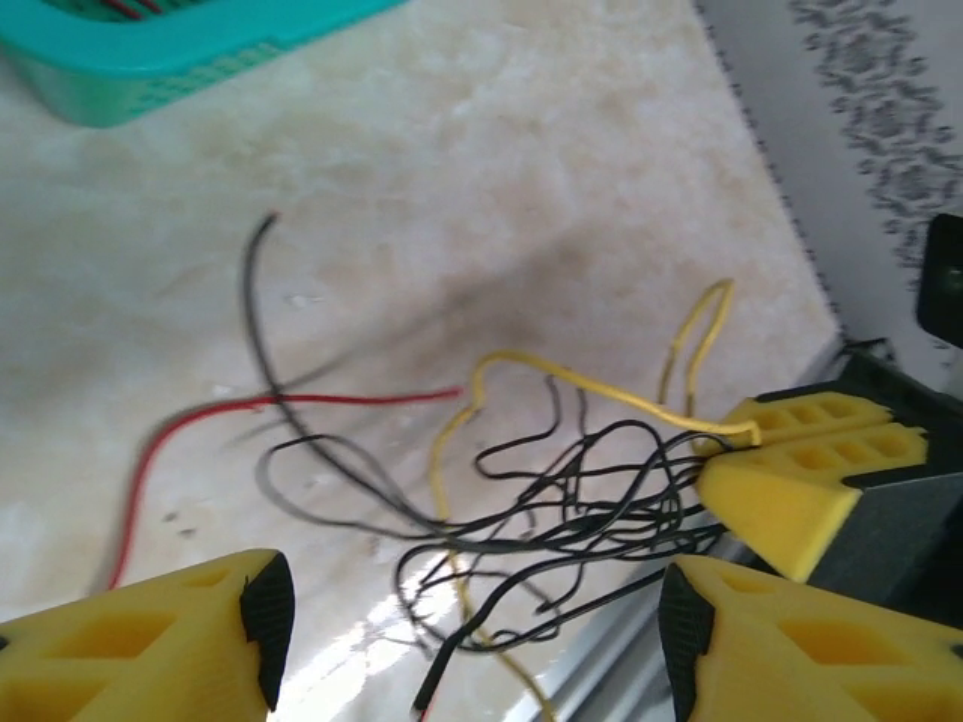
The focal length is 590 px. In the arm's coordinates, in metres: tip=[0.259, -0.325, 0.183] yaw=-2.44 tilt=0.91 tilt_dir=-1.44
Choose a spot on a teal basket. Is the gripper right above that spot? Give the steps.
Teal basket: at (101, 66)
Going straight down, the gripper lands at: (227, 548)
Gap right in the picture ≈ -0.064 m
Gap up in the picture ≈ 0.110 m
Picture right, in the arm's axes = (cos(yaw), sin(yaw)) = (cos(-2.44), sin(-2.44)) = (-0.764, -0.645)
Picture up, in the arm's axes = (-sin(yaw), cos(yaw)) = (0.645, -0.764)
Move = gap right × picture right + gap up × picture up = -0.064 × (-0.764, -0.645) + 0.110 × (0.645, -0.764) = (0.120, -0.043) m
Goal = tip + move = (0.259, -0.325) + (0.120, -0.043) = (0.379, -0.368) m
Distance to move = √(0.120² + (-0.043)²) = 0.127 m
Lined up (within 0.02 m)? 0.127 ≥ 0.02, so no
